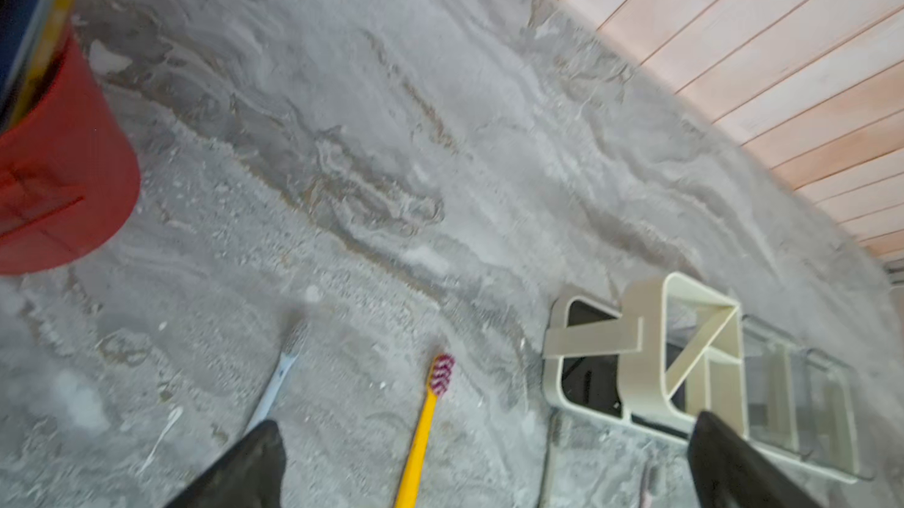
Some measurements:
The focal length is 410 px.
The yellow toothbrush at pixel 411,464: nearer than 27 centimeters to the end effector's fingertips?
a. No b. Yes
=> b. Yes
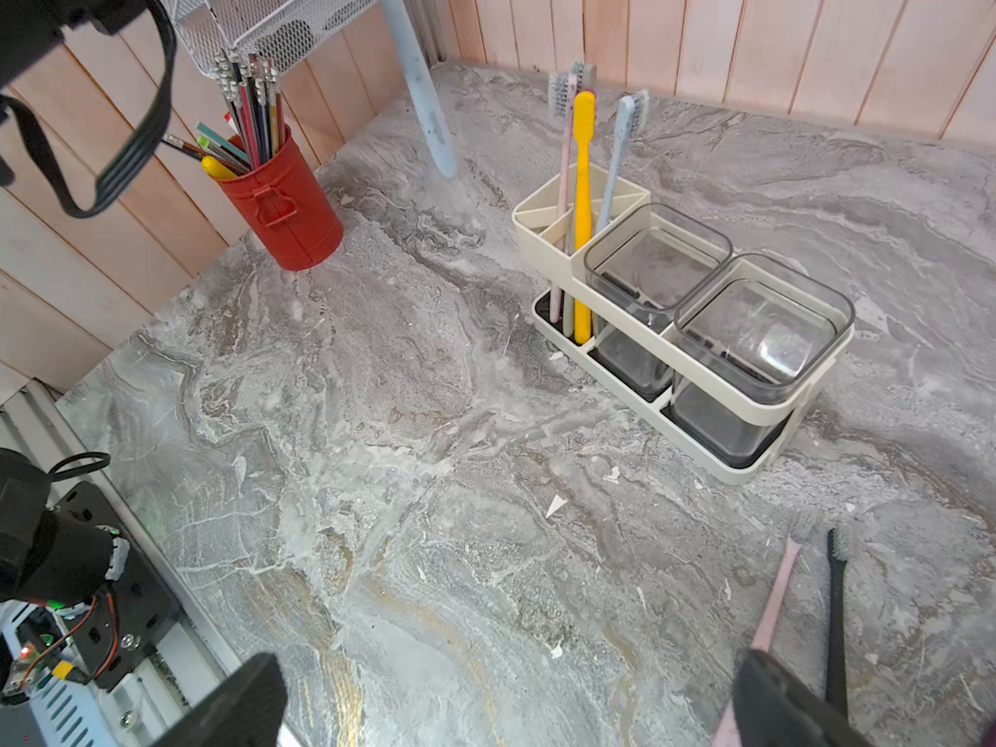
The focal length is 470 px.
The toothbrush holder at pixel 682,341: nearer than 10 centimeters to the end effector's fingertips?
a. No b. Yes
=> a. No
